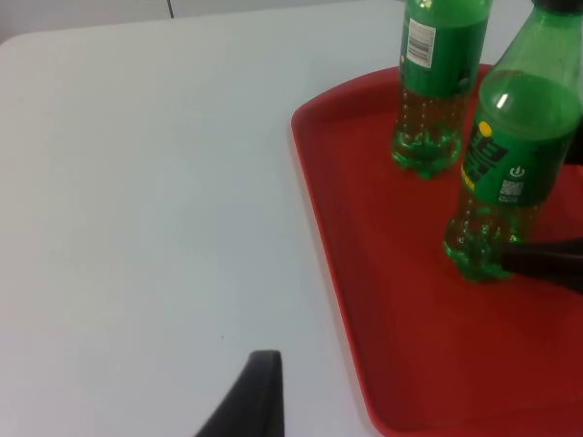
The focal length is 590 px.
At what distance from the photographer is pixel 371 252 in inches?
19.10

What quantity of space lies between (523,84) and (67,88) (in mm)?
496

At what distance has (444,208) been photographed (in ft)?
1.680

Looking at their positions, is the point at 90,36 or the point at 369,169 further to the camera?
the point at 90,36

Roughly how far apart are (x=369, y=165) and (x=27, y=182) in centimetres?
32.0

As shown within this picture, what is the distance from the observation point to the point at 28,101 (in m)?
0.639

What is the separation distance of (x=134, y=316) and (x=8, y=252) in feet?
0.444

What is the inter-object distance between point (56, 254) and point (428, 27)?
0.347 metres

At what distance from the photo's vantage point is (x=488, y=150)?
1.211ft

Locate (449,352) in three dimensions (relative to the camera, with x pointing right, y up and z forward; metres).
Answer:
(0.114, -0.096, 0.424)

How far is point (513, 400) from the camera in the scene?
0.399 m

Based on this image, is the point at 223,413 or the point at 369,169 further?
the point at 369,169

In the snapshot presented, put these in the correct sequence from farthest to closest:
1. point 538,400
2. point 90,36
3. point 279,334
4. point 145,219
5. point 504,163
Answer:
point 90,36 → point 145,219 → point 279,334 → point 538,400 → point 504,163

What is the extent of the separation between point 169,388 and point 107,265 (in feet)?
0.419

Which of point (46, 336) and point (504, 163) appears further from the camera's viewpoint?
point (46, 336)

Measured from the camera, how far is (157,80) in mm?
654

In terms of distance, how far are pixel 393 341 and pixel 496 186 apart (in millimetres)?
133

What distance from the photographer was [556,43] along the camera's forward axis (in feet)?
1.028

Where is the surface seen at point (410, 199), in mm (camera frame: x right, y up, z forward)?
(106, 17, 522)

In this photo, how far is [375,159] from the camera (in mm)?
556

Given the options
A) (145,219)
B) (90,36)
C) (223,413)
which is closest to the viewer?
(223,413)

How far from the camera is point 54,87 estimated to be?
0.653 meters

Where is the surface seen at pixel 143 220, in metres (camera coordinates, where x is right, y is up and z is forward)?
(-0.130, -0.002, 0.521)
